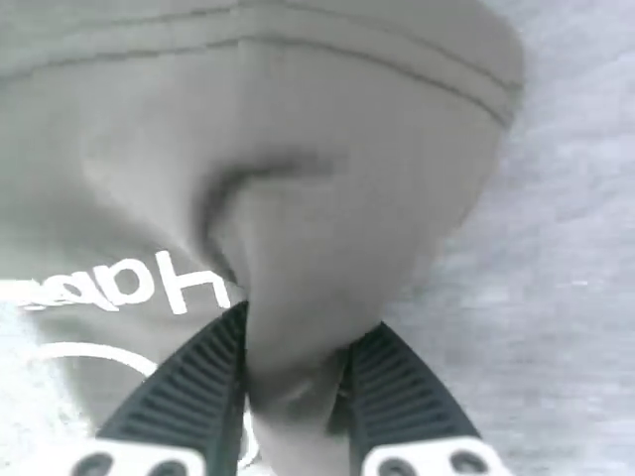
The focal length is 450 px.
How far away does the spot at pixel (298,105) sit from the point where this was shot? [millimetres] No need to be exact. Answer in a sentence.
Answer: The spot at pixel (298,105) lies at roughly 114 mm from the camera.
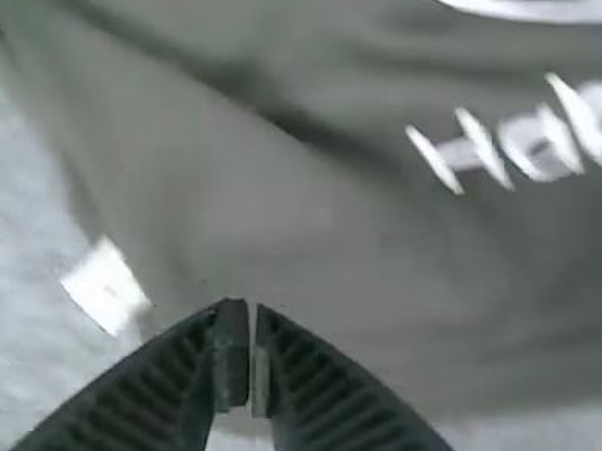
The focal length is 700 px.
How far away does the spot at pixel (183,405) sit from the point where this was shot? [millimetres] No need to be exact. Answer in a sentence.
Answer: The spot at pixel (183,405) lies at roughly 103 mm from the camera.
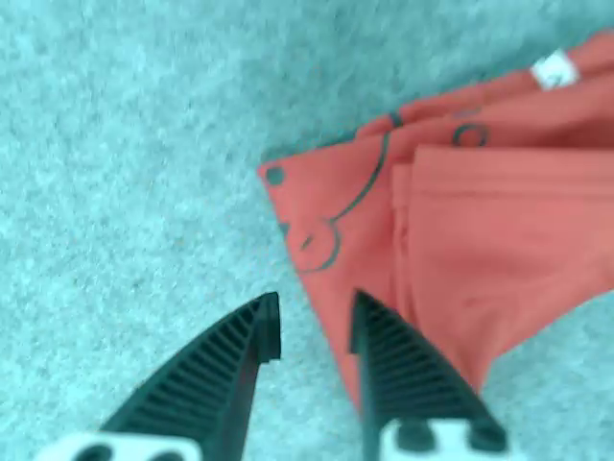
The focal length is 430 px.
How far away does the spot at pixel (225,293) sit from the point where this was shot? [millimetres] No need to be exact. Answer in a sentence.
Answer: The spot at pixel (225,293) lies at roughly 215 mm from the camera.
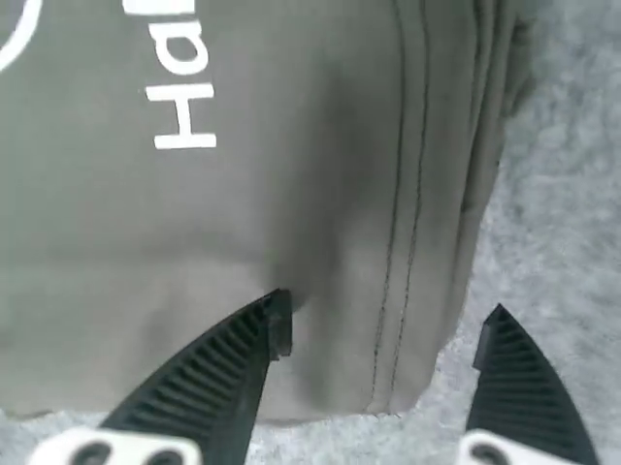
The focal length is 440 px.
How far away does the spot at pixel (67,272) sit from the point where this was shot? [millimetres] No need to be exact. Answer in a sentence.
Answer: The spot at pixel (67,272) lies at roughly 137 mm from the camera.
